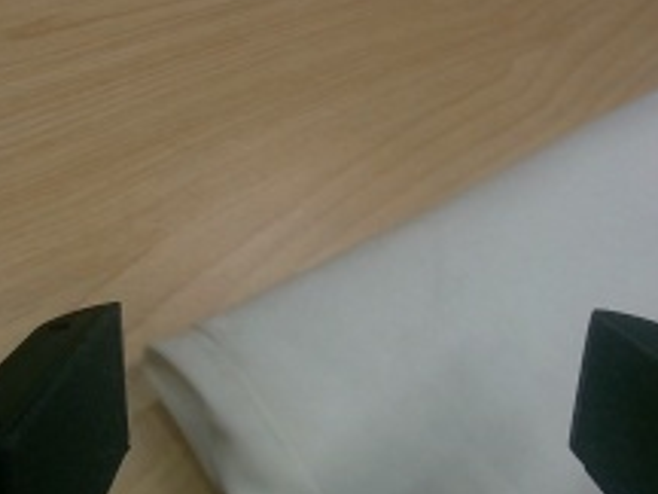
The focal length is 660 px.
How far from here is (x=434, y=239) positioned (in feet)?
0.57

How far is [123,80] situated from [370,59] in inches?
3.44

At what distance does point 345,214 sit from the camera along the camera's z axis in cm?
19.0

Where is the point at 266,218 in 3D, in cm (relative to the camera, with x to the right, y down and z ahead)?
(-1.7, -0.8, 18.2)

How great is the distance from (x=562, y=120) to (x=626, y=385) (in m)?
0.17

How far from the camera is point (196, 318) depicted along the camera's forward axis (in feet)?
0.52

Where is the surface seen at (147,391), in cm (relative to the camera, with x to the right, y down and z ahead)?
(-4.0, 3.2, 14.2)

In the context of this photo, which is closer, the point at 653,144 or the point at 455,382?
the point at 455,382

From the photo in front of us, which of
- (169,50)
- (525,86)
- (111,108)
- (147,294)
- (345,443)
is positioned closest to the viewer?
(345,443)

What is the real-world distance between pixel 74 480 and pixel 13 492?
16mm

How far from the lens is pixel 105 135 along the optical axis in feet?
0.61

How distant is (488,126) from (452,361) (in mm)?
109

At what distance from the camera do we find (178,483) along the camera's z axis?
0.13 metres

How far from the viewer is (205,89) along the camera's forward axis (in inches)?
8.24

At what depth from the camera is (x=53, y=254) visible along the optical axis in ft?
0.52

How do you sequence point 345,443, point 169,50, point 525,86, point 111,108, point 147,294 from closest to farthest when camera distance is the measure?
point 345,443, point 147,294, point 111,108, point 169,50, point 525,86

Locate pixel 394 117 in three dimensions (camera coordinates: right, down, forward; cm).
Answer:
(2.1, -4.2, 22.3)

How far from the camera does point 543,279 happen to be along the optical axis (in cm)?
17.3

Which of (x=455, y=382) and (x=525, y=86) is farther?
(x=525, y=86)

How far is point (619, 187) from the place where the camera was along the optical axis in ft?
0.67

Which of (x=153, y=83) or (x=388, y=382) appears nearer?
(x=388, y=382)

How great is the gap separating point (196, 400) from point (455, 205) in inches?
3.61

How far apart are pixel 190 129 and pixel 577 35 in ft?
0.58
